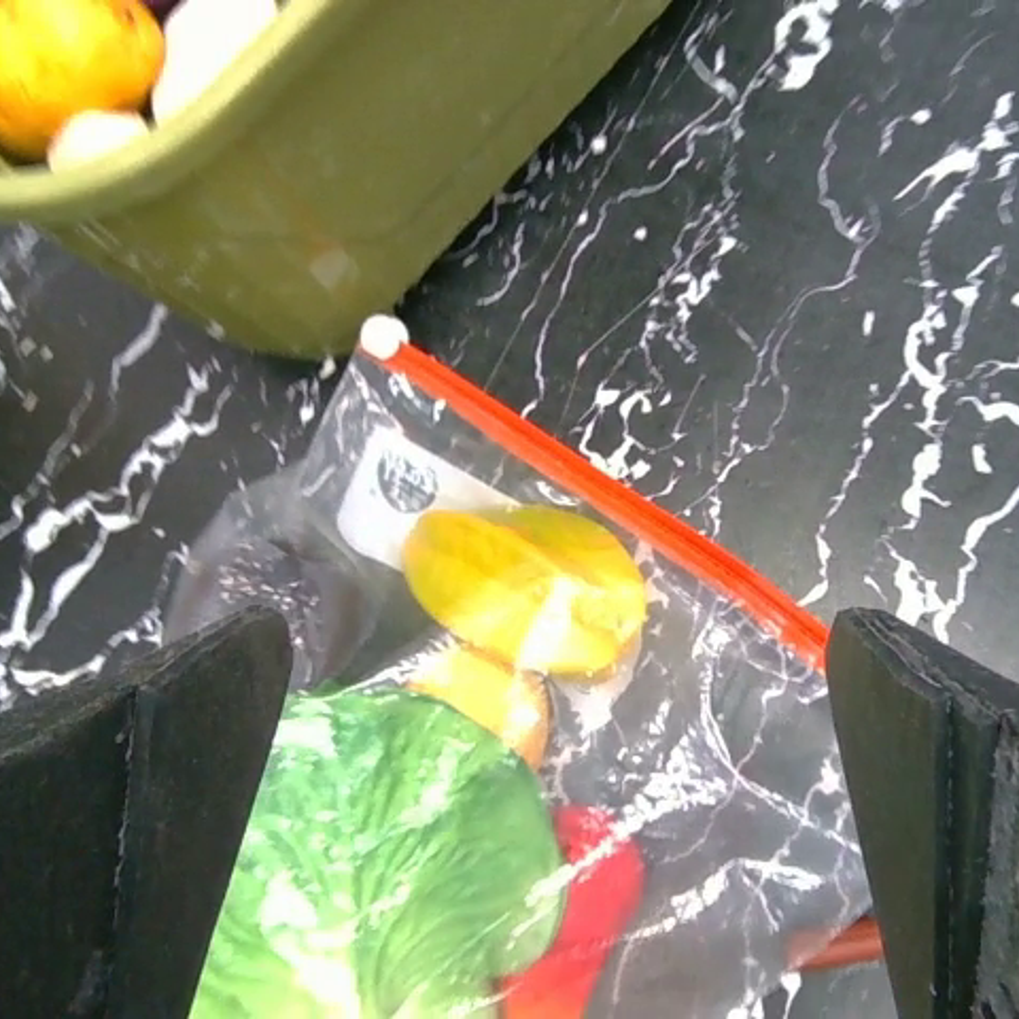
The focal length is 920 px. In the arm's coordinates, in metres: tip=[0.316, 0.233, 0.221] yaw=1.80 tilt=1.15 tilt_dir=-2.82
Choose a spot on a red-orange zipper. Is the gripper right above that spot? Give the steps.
Red-orange zipper: pixel (620, 504)
Going straight down, the gripper lands at: (681, 707)
Gap right in the picture: about -0.016 m
Gap up in the picture: about 0.068 m
Picture right, in the arm's axes = (cos(yaw), sin(yaw)) = (cos(1.80), sin(1.80)) = (-0.227, 0.974)
Picture up, in the arm's axes = (-sin(yaw), cos(yaw)) = (-0.974, -0.227)
Move = gap right * picture right + gap up * picture up = -0.016 * (-0.227, 0.974) + 0.068 * (-0.974, -0.227) = (-0.063, -0.031) m
Target = tip + move = (0.316, 0.233) + (-0.063, -0.031) = (0.253, 0.202) m
Distance to move = sqrt((-0.063)^2 + (-0.031)^2) = 0.070 m
Lined up (within 0.02 m)? 0.070 >= 0.02, so no
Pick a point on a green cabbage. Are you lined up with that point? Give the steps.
Green cabbage: pixel (395, 882)
Going straight down, the gripper lands at: (681, 707)
Gap right in the picture: about -0.076 m
Gap up in the picture: about -0.054 m
Picture right, in the arm's axes = (cos(yaw), sin(yaw)) = (cos(1.80), sin(1.80)) = (-0.227, 0.974)
Picture up, in the arm's axes = (-sin(yaw), cos(yaw)) = (-0.974, -0.227)
Move = gap right * picture right + gap up * picture up = -0.076 * (-0.227, 0.974) + (-0.054) * (-0.974, -0.227) = (0.070, -0.062) m
Target = tip + move = (0.316, 0.233) + (0.070, -0.062) = (0.386, 0.171) m
Distance to move = sqrt(0.070^2 + (-0.062)^2) = 0.094 m
Lined up (within 0.02 m)? 0.094 >= 0.02, so no
